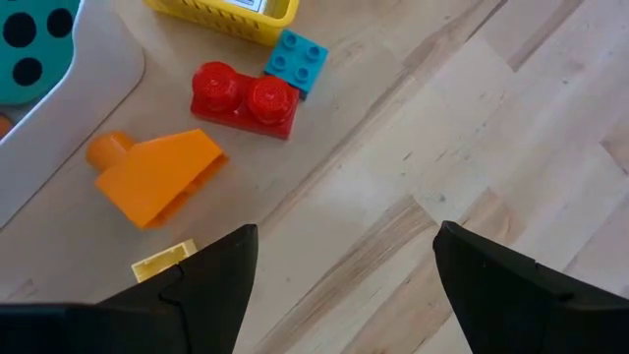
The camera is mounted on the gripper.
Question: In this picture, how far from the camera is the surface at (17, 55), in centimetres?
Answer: 16.3 centimetres

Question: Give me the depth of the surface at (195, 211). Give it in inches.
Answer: 8.2 inches

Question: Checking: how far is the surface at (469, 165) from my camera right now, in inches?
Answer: 9.2 inches

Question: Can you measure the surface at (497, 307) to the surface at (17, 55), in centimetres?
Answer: 23.6 centimetres

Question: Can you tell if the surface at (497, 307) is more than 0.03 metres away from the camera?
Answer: yes

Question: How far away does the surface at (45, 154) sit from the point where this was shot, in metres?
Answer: 0.177 metres

